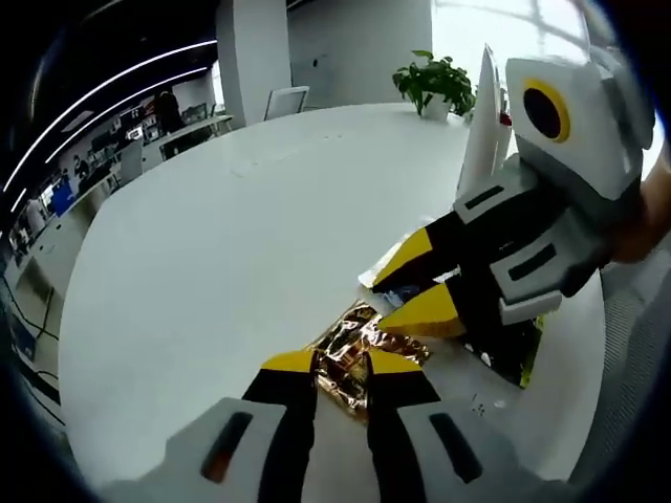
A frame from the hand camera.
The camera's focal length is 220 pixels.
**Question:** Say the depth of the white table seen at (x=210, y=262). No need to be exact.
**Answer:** 20 centimetres

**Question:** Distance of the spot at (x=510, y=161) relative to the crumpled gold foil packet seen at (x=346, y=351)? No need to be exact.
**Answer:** 16 centimetres

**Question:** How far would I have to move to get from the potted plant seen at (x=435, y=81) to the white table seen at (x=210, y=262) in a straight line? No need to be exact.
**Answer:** 95 centimetres

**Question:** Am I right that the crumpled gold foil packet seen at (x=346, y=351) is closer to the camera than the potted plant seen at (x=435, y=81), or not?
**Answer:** yes

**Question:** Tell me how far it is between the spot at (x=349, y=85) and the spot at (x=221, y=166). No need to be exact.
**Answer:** 278 centimetres

